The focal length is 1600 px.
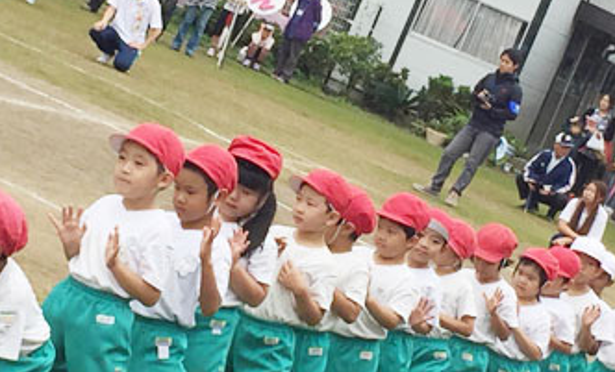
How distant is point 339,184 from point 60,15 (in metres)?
14.0

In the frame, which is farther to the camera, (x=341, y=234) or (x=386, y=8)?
(x=386, y=8)

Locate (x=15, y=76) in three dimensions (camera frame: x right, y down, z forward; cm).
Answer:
(-271, -102, 1492)

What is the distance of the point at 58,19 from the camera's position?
20959 millimetres

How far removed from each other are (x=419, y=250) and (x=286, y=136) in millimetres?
9951

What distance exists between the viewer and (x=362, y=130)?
24129mm

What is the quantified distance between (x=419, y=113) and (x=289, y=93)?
17.9 feet

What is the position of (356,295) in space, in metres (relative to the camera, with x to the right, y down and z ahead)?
(0.25, 0.56, 8.28)

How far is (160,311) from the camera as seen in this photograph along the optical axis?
717cm

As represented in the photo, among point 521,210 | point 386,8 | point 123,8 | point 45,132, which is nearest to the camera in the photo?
point 45,132

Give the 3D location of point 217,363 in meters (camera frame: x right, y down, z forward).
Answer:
(-0.42, 0.84, 7.62)

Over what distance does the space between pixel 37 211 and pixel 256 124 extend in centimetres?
819

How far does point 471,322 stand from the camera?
9582mm

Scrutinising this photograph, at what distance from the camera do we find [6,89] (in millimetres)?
14037

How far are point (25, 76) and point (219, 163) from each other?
8541 millimetres

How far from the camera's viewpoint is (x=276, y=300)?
8.11m

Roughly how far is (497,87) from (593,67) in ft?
57.5

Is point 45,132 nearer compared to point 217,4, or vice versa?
point 45,132

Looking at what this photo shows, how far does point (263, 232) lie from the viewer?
7.54 meters

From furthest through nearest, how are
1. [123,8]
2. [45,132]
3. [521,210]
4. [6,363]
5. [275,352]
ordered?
[521,210] → [123,8] → [45,132] → [275,352] → [6,363]

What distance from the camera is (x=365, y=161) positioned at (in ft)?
64.8

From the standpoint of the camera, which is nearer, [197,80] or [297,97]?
[197,80]

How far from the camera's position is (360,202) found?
810 centimetres
